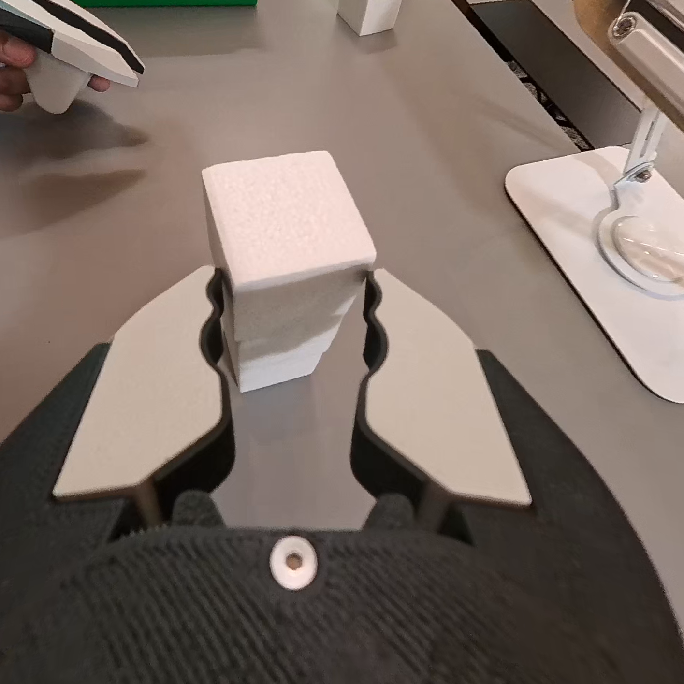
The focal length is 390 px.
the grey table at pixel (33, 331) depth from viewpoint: 9.0 inches
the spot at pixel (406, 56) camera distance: 15.8 inches
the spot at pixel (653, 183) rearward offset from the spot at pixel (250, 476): 6.3 inches
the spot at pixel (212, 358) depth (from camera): 3.8 inches
